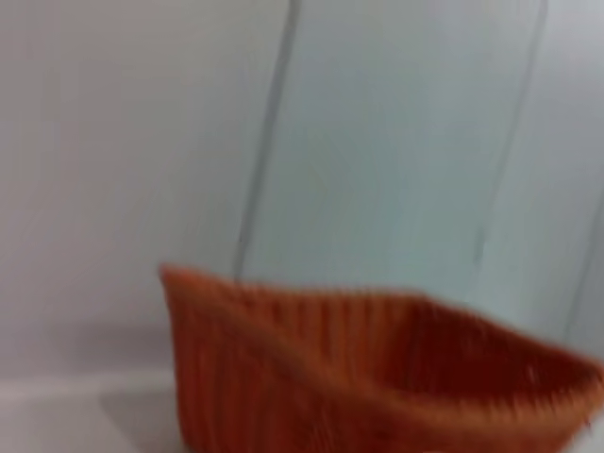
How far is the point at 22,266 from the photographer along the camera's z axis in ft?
1.33

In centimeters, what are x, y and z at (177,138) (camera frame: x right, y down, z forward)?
(-9.2, -7.1, 45.0)

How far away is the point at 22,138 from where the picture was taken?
38.6 centimetres

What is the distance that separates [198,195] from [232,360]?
178mm

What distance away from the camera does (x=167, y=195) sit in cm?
45.7

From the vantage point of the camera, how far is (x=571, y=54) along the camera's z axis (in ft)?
2.38

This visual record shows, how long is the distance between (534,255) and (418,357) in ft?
1.18

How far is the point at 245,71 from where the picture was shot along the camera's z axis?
47.0cm

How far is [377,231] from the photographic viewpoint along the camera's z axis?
598 millimetres

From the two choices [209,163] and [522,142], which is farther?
[522,142]

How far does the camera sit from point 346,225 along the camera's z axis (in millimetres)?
570

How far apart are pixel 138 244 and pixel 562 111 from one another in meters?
0.58

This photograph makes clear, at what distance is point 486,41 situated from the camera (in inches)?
24.54

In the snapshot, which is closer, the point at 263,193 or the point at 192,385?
the point at 192,385

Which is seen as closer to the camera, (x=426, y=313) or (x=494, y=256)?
(x=426, y=313)

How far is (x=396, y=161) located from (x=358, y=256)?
105 millimetres

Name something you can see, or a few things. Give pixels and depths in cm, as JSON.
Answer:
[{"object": "orange basket", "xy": [368, 369], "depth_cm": 51.5}]

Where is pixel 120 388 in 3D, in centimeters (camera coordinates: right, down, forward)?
(-13.5, 12.3, 44.7)
